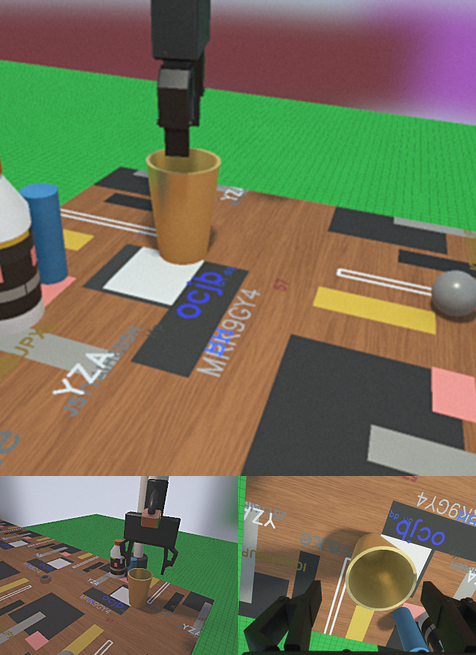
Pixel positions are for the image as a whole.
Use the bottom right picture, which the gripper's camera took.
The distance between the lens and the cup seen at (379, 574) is 24.0 cm.
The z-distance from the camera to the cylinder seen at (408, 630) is 25.3 cm.
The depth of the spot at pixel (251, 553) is 26.4 cm.
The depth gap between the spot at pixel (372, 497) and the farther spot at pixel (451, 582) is 5.0 cm.
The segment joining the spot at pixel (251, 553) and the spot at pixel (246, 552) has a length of 0.8 cm.
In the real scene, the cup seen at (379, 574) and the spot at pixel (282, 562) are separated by 14.6 cm, point to point.
